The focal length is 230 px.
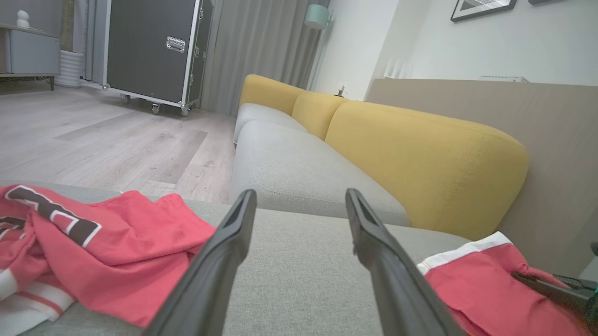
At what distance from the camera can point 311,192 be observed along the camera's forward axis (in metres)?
0.65

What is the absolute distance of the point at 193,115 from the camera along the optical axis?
8.735 feet

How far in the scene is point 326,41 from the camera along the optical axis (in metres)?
3.10

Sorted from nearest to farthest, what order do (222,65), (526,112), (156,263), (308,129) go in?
(156,263) → (526,112) → (308,129) → (222,65)

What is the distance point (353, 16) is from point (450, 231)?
2522 millimetres

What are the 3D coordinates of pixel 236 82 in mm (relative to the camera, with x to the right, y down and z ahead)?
(-932, -1406, 3332)

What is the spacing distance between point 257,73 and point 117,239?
3.56 meters

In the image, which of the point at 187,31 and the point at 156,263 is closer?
the point at 156,263

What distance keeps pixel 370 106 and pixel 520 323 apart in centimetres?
122.5

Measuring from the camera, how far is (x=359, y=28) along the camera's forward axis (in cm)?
220.8

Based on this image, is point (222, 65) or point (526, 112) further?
point (222, 65)

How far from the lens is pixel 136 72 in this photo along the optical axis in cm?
207.1

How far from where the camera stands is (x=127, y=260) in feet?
0.62

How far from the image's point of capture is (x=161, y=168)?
1256 millimetres

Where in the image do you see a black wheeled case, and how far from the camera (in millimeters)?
(149, 46), 2018 millimeters

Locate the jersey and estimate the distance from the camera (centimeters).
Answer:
(117, 238), 19.9 centimeters

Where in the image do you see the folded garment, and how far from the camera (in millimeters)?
(476,285), 283 millimeters

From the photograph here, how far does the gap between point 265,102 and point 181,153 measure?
1434 millimetres

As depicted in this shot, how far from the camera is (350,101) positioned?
1565 mm

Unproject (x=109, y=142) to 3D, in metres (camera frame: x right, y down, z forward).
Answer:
(-1.172, -0.223, 1.365)
